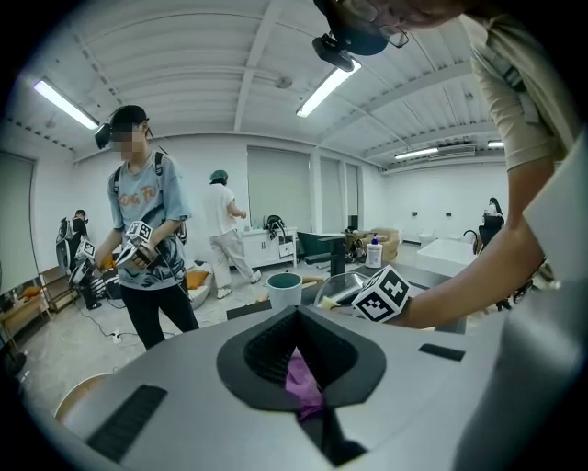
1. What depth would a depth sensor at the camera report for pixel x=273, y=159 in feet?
Close to 9.2ft.
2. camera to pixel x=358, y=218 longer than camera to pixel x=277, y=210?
yep
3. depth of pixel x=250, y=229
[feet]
Maybe 8.5ft.
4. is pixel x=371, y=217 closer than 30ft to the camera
yep
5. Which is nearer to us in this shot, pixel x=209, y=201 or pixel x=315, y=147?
That's pixel x=209, y=201.
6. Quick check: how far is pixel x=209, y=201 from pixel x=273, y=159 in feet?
approx 6.4ft
